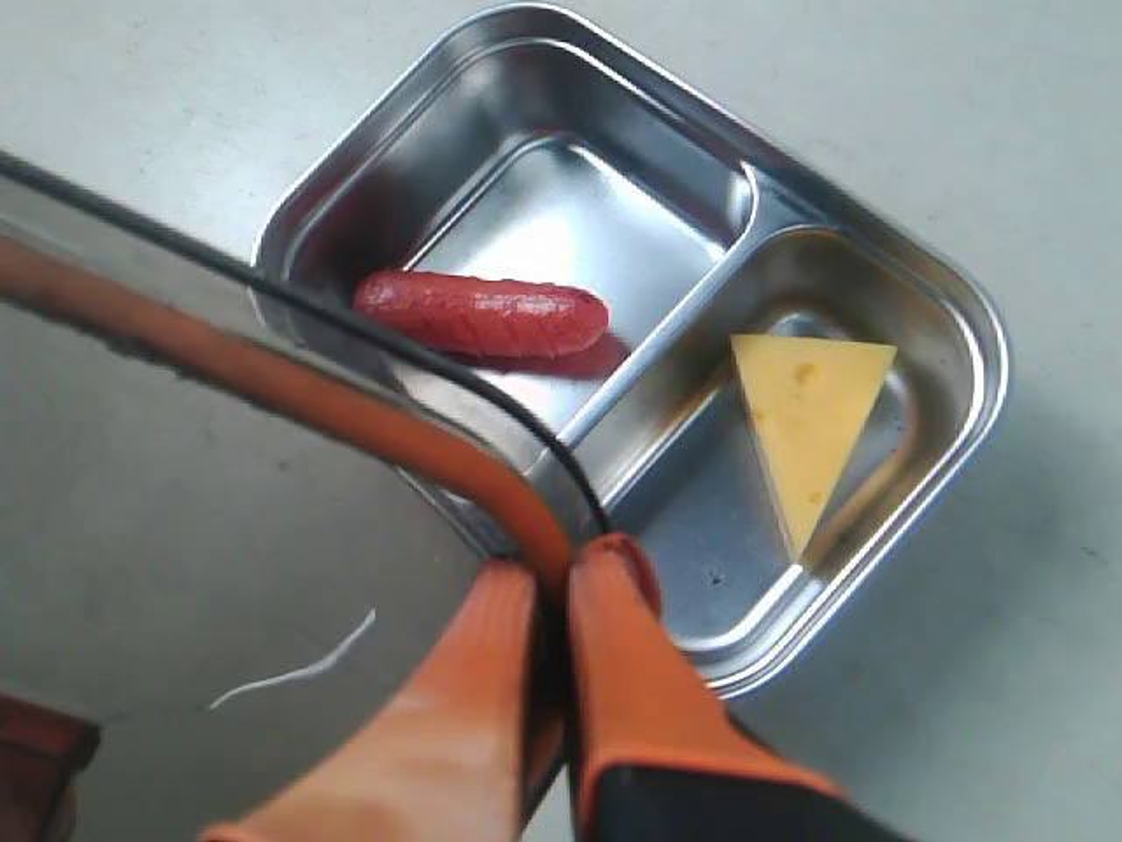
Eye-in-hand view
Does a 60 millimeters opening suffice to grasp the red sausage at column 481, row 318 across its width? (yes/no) Yes.
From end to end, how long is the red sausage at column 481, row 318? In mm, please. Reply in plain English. Taking its longest dimension, the red sausage at column 481, row 318 measures about 94 millimeters.
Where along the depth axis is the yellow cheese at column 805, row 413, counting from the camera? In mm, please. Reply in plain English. The estimated depth of the yellow cheese at column 805, row 413 from the camera is 270 millimeters.
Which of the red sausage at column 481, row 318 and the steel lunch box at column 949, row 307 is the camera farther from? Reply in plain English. In terms of distance to the camera, between the red sausage at column 481, row 318 and the steel lunch box at column 949, row 307 the larger belongs to the red sausage.
